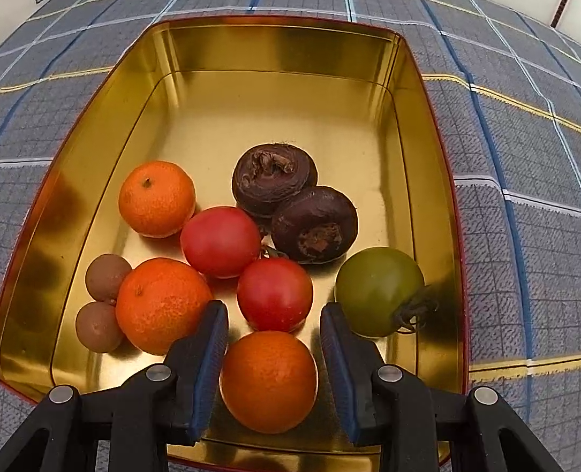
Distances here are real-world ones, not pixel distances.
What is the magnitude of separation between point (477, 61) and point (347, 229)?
0.867 ft

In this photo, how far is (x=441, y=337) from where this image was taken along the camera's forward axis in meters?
0.113

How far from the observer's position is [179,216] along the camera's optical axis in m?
0.146

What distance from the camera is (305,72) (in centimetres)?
21.9

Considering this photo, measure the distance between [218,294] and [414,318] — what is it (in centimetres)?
8.6

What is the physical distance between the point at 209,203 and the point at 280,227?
0.187ft

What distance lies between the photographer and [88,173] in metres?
0.152

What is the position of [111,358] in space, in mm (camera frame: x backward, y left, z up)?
(-131, 84, -59)

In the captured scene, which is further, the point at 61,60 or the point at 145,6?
the point at 145,6

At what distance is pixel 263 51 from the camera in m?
0.206

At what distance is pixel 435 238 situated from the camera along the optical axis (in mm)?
133

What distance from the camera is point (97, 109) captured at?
5.80 inches

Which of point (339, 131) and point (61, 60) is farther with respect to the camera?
point (61, 60)

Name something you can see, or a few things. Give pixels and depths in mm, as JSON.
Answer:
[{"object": "gold metal tin", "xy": [218, 45], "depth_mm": 201}, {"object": "green tomato", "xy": [378, 291], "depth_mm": 120}]

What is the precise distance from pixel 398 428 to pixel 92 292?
0.437 feet

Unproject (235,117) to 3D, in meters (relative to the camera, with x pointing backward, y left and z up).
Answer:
(-0.201, 0.035, 0.077)

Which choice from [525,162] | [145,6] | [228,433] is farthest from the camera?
[145,6]

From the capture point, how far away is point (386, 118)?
206 mm
